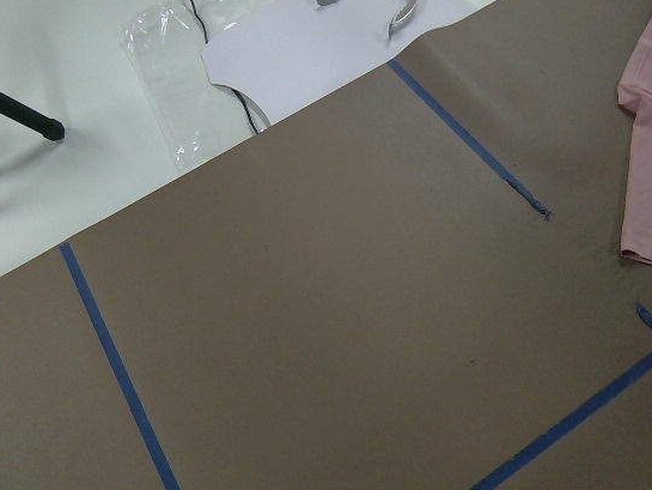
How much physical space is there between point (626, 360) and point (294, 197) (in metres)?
0.328

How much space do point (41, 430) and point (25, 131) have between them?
472mm

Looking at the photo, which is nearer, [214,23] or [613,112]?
[613,112]

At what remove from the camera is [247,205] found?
55.9 centimetres

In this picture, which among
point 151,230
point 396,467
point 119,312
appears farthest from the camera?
point 151,230

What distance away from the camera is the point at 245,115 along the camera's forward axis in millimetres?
747

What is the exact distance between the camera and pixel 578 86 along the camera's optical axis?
23.11 inches

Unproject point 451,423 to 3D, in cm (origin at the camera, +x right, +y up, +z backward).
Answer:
(10.1, -14.3, -44.5)

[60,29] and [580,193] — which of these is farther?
[60,29]

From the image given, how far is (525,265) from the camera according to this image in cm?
50.1

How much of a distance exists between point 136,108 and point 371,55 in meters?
0.333

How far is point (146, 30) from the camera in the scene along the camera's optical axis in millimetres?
843

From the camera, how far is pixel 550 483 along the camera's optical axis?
1.373 feet

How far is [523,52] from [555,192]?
0.184m

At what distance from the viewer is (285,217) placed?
548mm

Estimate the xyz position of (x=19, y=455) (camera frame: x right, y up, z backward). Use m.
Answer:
(-0.257, -0.177, -0.466)

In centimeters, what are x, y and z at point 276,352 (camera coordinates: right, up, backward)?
(-4.3, -9.4, -48.6)

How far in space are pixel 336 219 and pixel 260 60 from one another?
1.174ft

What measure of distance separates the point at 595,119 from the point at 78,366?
0.553 metres

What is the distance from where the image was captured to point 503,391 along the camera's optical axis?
45.2cm

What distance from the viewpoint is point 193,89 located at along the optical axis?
0.778 m

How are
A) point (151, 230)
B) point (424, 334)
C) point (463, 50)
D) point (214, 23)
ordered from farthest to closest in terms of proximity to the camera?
point (214, 23)
point (463, 50)
point (151, 230)
point (424, 334)
